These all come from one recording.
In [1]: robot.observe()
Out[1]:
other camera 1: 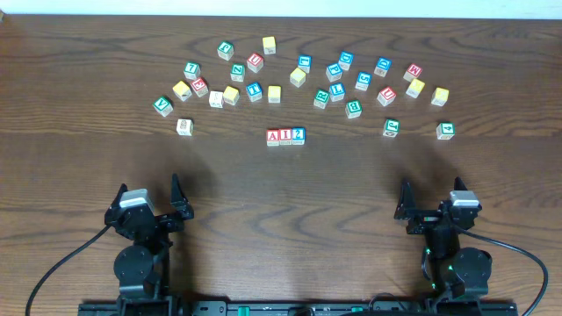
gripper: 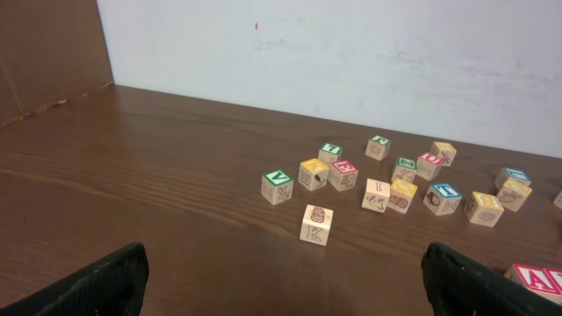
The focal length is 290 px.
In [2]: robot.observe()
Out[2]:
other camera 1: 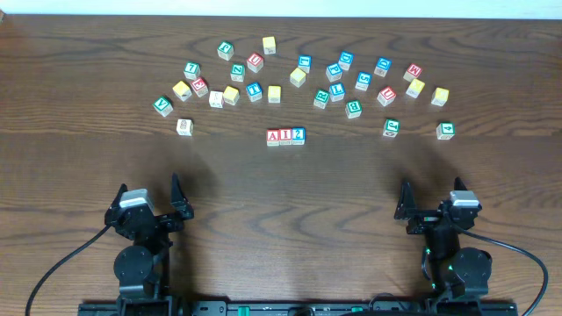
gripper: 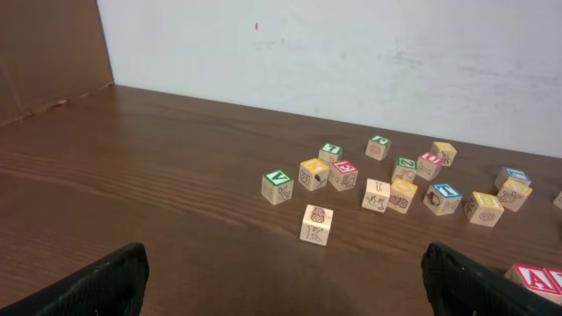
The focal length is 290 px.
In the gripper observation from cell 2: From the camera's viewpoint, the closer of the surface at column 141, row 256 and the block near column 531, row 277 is the surface at column 141, row 256.
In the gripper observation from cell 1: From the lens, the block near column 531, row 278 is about 26.6 centimeters away.
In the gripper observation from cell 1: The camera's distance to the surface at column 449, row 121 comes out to 57.0 centimeters.
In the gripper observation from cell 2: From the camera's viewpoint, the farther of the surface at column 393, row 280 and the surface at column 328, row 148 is the surface at column 328, row 148.
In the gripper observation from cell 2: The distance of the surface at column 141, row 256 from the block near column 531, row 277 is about 34.1 centimeters.
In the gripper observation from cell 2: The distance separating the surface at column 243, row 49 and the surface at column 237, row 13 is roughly 6.7 centimeters.
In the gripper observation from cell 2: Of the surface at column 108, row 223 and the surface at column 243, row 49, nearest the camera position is the surface at column 108, row 223.
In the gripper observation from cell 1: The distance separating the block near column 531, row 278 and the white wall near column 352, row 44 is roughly 43.7 centimeters.
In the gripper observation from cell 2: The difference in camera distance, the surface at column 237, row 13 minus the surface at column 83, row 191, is 19.7 centimeters.
